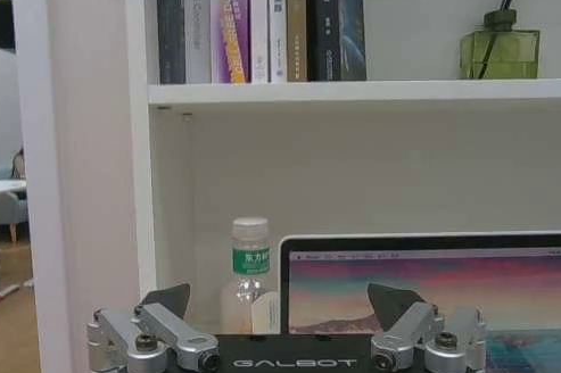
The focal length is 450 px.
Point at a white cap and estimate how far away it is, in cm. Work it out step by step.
Pixel: (252, 229)
Opposite edges: (232, 229), (267, 229)
Span in pixels = 267 - 232 = 35 px
True span: about 3.6 cm
Distance = focal length * true span / span in pixels = 450 * 3.6 / 35 = 46.3 cm
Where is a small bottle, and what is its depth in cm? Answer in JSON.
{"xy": [495, 52], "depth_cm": 59.1}
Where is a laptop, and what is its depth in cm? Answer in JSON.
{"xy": [545, 288], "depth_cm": 35.6}
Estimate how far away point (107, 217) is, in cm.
68.0
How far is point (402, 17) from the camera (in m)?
0.624
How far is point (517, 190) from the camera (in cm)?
65.2
